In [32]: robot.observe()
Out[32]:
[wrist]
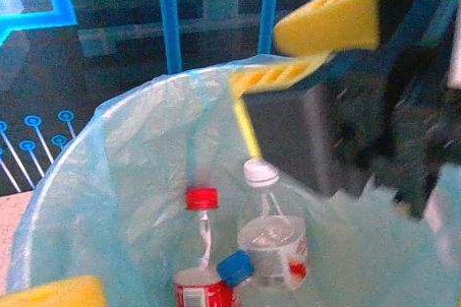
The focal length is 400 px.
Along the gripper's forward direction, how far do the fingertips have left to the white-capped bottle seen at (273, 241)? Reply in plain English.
22.6 centimeters.

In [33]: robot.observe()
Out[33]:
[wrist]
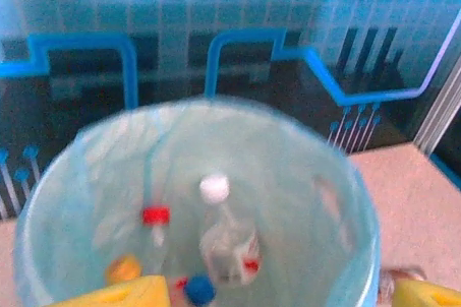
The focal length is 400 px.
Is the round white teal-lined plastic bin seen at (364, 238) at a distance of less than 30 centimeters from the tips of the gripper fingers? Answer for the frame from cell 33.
yes

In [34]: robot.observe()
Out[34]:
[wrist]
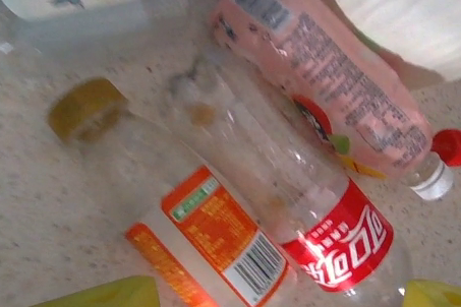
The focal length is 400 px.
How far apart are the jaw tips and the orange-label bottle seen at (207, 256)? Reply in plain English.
I'd put it at 11.1 centimeters.

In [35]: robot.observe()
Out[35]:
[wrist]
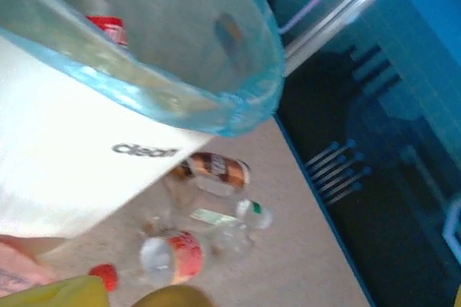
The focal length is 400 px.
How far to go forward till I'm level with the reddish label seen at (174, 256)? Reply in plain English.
Roughly 28.5 centimeters ahead of the tips.

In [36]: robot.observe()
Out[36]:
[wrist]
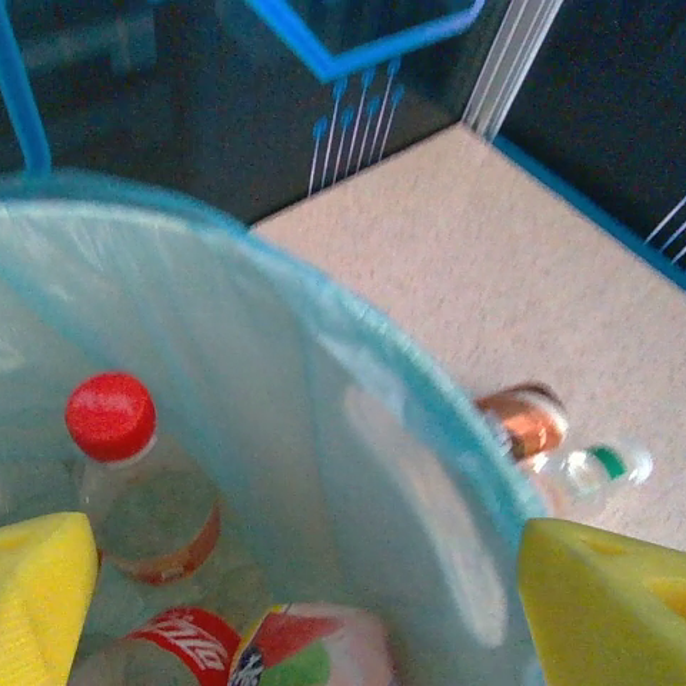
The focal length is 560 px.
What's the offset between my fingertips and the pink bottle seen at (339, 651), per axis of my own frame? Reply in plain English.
Roughly 1.2 centimeters to the right, 10.1 centimeters down and 4.9 centimeters forward.

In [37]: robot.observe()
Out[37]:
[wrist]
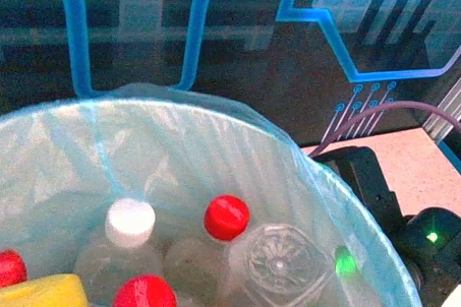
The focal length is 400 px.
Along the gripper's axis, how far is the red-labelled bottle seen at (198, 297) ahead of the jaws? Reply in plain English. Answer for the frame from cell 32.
18.2 centimeters from the fingertips.

